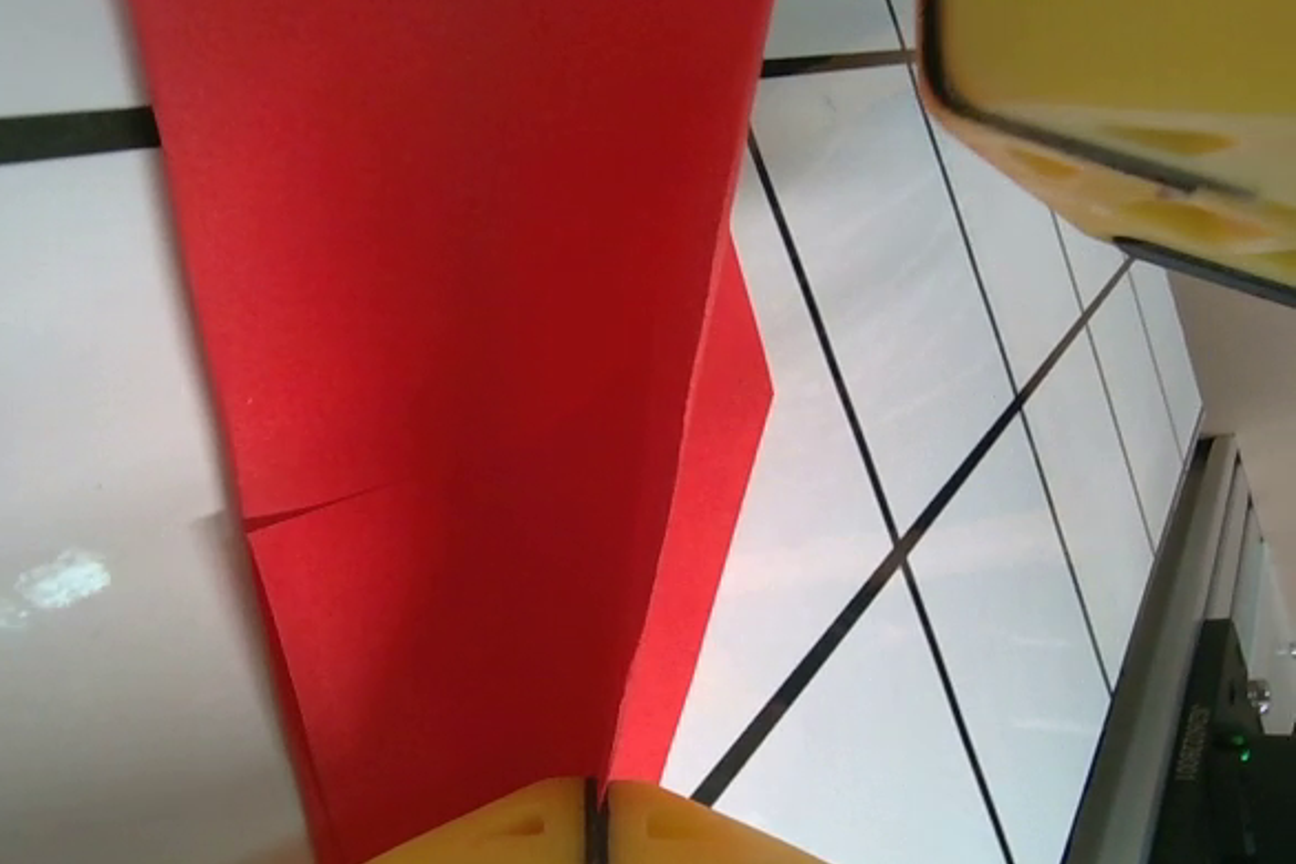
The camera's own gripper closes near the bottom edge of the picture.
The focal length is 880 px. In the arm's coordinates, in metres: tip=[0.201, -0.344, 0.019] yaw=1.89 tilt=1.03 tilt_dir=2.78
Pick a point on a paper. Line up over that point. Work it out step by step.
Paper: at (478, 348)
Going straight down, the gripper lands at: (527, 819)
Gap right in the picture ~ -0.014 m
Gap up in the picture ~ 0.053 m
Picture right, in the arm's axes = (cos(yaw), sin(yaw)) = (cos(1.89), sin(1.89)) = (-0.314, 0.949)
Picture up, in the arm's axes = (-sin(yaw), cos(yaw)) = (-0.949, -0.314)
Move = gap right * picture right + gap up * picture up = -0.014 * (-0.314, 0.949) + 0.053 * (-0.949, -0.314) = (-0.046, -0.030) m
New position = tip + move = (0.201, -0.344) + (-0.046, -0.030) = (0.155, -0.374) m
Length of the move = sqrt((-0.046)**2 + (-0.030)**2) = 0.055 m
Lined up to begin with (within 0.02 m)? 0.055 >= 0.02, so no
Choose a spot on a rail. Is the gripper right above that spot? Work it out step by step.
Rail: at (1164, 701)
Going straight down, the gripper lands at: (527, 819)
Gap right in the picture ~ 0.303 m
Gap up in the picture ~ 0.025 m
Picture right, in the arm's axes = (cos(yaw), sin(yaw)) = (cos(1.89), sin(1.89)) = (-0.314, 0.949)
Picture up, in the arm's axes = (-sin(yaw), cos(yaw)) = (-0.949, -0.314)
Move = gap right * picture right + gap up * picture up = 0.303 * (-0.314, 0.949) + 0.025 * (-0.949, -0.314) = (-0.119, 0.280) m
New position = tip + move = (0.201, -0.344) + (-0.119, 0.280) = (0.082, -0.064) m
Length of the move = sqrt((-0.119)**2 + 0.280**2) = 0.304 m
Lined up (within 0.02 m)? 0.304 >= 0.02, so no
